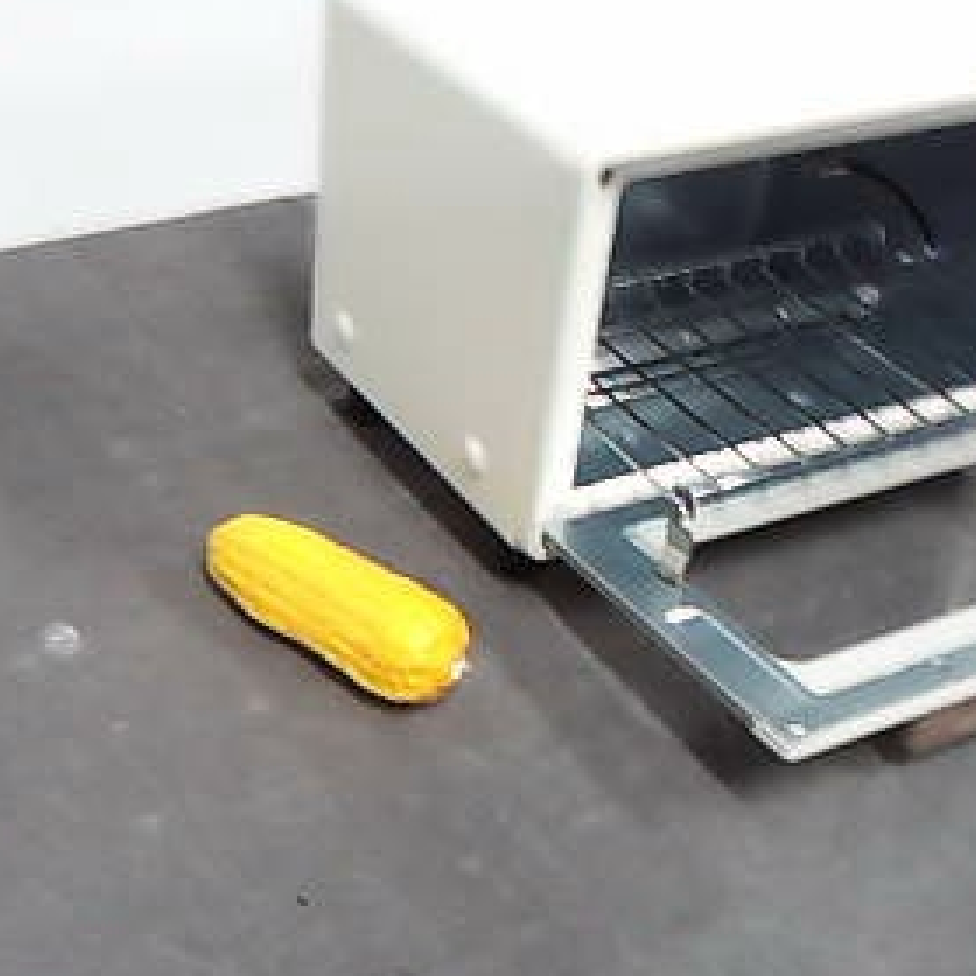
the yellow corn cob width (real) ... 1.6 inches
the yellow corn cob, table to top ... 1.6 inches
